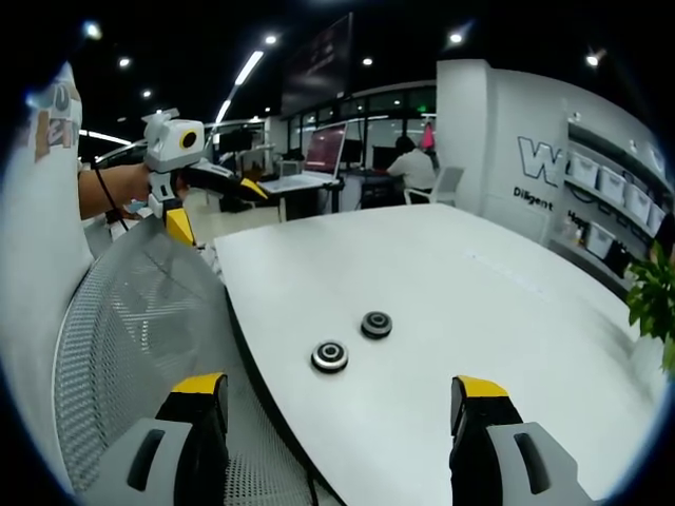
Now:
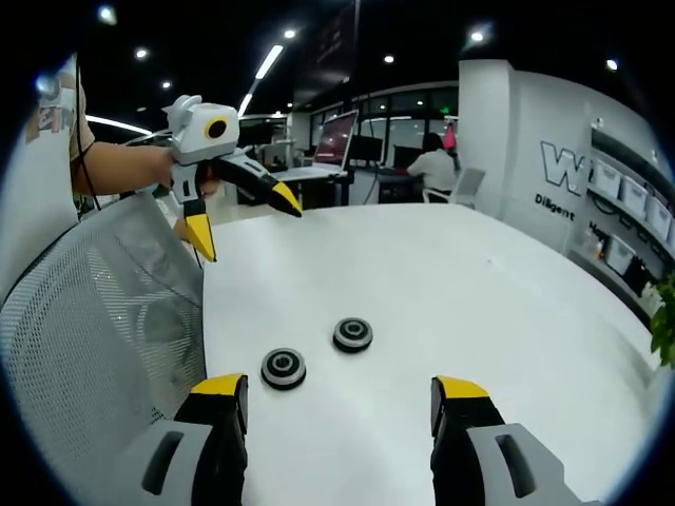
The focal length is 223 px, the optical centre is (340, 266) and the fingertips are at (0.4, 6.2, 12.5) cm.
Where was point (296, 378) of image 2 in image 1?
[342, 363]
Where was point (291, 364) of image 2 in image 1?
[337, 352]
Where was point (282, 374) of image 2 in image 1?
[331, 360]
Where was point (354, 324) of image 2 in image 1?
[378, 316]
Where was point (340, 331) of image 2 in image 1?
[367, 322]
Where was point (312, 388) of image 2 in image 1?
[353, 369]
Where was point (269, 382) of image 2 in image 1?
[320, 367]
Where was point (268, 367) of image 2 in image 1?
[319, 355]
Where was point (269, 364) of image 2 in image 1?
[319, 353]
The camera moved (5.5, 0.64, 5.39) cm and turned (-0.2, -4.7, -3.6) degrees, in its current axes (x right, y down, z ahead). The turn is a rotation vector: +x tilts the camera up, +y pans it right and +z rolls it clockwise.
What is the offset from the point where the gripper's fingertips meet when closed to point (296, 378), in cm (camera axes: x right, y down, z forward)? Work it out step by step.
Match in image 1: (342, 363)
Lens distortion: too large to triangulate
Estimated depth ≈ 18.0 cm
Right of the camera ≈ -3.9 cm
Down from the camera ≈ 10.1 cm
Offset = (right, down, depth) - fingertips = (-3.9, 10.1, 18.0) - (0.4, 6.2, 12.5) = (-4.3, 3.9, 5.5) cm
Between the fingers? no
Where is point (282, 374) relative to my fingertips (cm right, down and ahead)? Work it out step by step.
Match in image 1: (331, 360)
Lens distortion: too large to triangulate
Estimated depth ≈ 17.9 cm
Right of the camera ≈ -5.3 cm
Down from the camera ≈ 9.7 cm
Offset = (right, down, depth) - fingertips = (-5.3, 9.7, 17.9) - (0.4, 6.2, 12.5) = (-5.7, 3.5, 5.4) cm
Between the fingers? no
